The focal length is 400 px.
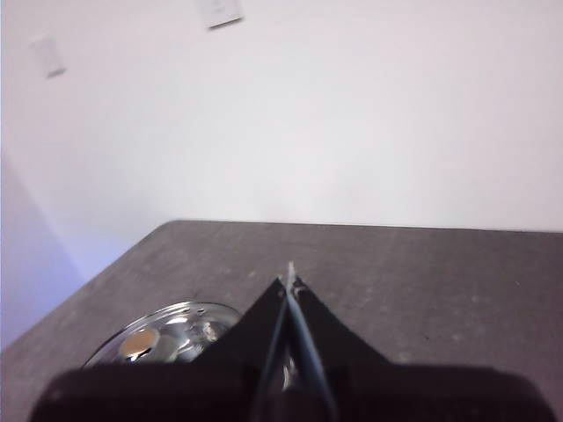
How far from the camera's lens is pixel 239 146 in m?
0.919

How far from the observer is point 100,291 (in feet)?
2.943

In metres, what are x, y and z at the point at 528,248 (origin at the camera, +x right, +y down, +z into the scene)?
(0.411, 0.066, 0.683)

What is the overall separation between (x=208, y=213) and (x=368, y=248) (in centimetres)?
47.5

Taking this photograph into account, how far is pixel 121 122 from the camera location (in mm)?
1034

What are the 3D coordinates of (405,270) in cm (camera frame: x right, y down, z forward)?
(20.9, 10.9, 71.2)

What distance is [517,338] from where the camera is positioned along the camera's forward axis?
53.7 centimetres

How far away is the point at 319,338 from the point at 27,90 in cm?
132.0

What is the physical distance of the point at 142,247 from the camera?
3.419ft

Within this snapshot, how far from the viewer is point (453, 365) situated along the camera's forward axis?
0.529 m

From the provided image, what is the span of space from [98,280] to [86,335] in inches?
7.73

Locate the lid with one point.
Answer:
(168, 330)

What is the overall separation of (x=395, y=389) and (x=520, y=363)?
1.836 feet

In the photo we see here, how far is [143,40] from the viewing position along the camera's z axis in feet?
2.878

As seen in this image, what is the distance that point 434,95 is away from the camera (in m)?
0.683

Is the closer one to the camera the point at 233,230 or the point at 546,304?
the point at 546,304

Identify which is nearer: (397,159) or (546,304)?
(546,304)

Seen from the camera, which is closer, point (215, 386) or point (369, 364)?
point (215, 386)
